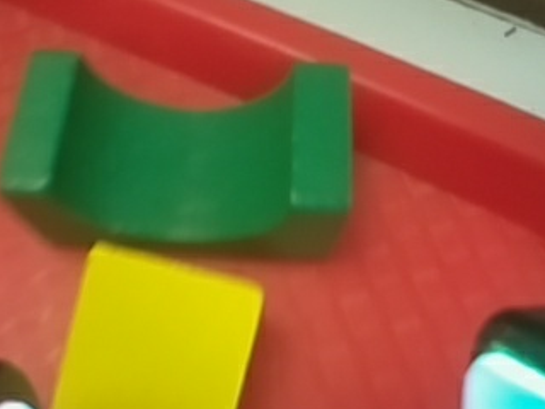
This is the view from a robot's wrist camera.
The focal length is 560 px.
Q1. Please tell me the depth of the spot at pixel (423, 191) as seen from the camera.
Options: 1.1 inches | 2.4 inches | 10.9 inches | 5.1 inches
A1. 5.1 inches

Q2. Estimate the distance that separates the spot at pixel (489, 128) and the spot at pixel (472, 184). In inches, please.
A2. 0.6 inches.

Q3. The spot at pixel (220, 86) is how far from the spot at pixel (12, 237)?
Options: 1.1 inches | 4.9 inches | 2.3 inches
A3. 2.3 inches

